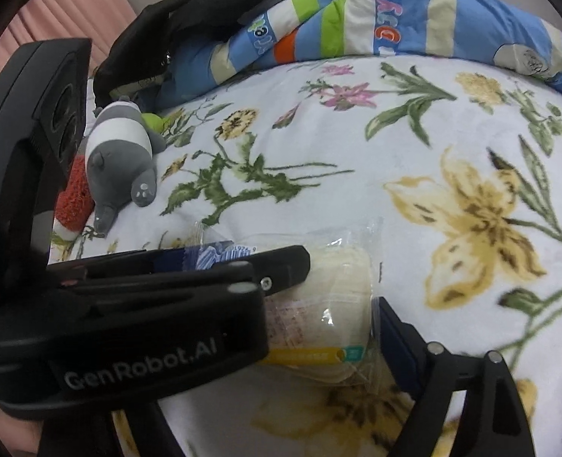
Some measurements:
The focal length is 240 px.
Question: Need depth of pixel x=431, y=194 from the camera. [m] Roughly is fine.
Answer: approx. 0.14 m

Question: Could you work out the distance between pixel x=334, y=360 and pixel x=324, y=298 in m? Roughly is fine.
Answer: approx. 0.03 m

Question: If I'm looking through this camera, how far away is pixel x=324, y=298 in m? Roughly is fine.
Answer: approx. 0.11 m

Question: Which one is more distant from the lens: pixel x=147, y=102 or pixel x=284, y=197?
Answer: pixel x=147, y=102

